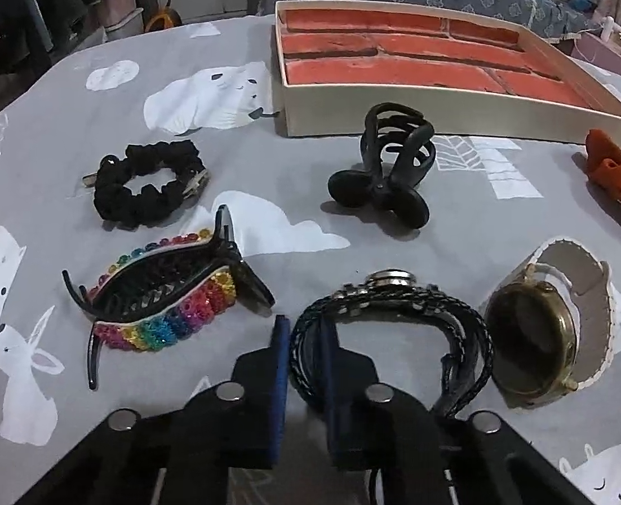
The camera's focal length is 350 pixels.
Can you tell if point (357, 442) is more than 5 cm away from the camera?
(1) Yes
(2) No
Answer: (1) Yes
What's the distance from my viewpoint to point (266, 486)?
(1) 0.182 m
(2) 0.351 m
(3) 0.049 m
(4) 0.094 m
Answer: (4) 0.094 m
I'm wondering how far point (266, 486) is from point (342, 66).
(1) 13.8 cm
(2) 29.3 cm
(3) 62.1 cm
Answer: (2) 29.3 cm
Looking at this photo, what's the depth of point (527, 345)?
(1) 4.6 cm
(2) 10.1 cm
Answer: (2) 10.1 cm
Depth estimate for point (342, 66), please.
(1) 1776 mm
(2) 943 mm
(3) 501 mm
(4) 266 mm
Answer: (4) 266 mm
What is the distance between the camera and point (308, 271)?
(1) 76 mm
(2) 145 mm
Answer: (2) 145 mm
